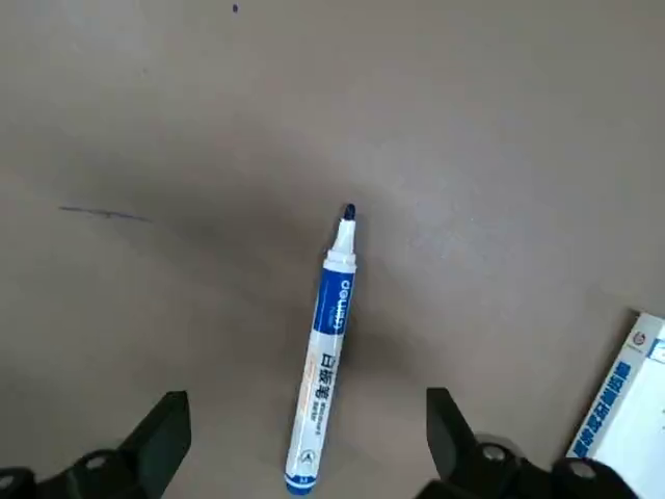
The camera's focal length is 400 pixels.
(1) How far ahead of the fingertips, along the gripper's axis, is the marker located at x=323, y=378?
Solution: 2.6 cm
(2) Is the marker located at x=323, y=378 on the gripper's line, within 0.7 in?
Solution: yes
